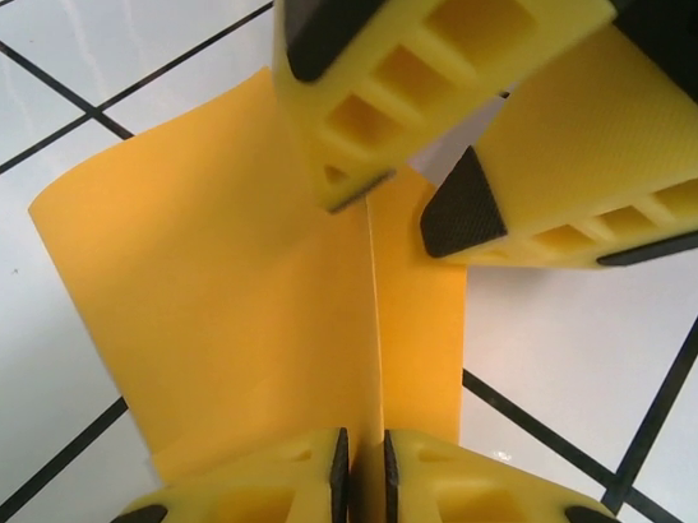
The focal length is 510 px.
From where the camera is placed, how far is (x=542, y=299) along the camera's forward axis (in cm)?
13.4

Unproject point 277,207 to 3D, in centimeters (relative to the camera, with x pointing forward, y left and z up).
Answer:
(15.1, 2.1, 1.6)

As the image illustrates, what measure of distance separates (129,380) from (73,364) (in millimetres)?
17

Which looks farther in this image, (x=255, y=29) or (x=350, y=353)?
(x=255, y=29)

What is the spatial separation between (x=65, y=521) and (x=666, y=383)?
141 millimetres

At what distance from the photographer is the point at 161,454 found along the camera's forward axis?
0.377ft

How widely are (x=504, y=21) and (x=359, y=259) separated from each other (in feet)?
0.282

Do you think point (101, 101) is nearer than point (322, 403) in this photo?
No

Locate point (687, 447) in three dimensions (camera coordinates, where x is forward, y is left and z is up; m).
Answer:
(0.111, -0.076, -0.042)

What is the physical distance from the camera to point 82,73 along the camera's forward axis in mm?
200

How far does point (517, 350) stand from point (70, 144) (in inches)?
6.34

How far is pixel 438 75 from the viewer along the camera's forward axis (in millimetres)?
65

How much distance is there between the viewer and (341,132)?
77 mm

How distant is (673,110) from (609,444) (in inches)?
2.99

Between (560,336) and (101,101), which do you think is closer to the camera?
(560,336)

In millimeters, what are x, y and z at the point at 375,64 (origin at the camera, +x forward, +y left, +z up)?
(63, -3, 24)

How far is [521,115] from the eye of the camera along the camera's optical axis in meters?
0.103

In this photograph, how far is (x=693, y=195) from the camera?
0.081 meters

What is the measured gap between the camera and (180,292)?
0.449 feet

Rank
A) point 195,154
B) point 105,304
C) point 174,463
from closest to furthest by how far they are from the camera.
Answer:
point 174,463 < point 105,304 < point 195,154

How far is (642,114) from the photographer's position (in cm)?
7.7

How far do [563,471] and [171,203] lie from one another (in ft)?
0.420

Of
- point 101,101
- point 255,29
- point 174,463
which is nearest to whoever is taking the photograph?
point 174,463
